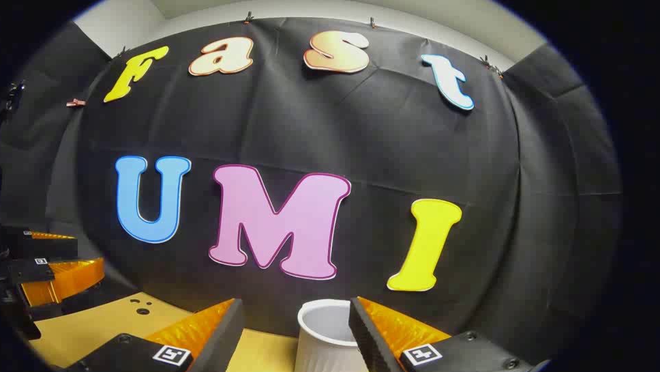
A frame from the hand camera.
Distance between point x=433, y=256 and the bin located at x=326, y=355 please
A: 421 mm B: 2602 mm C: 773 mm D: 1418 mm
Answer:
A: 421 mm
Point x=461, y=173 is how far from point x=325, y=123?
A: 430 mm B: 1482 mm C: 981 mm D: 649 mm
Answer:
A: 430 mm
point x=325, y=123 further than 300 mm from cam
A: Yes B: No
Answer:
A: Yes
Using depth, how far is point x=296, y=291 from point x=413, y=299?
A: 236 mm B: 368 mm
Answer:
B: 368 mm
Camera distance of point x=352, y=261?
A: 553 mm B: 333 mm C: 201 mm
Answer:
A: 553 mm
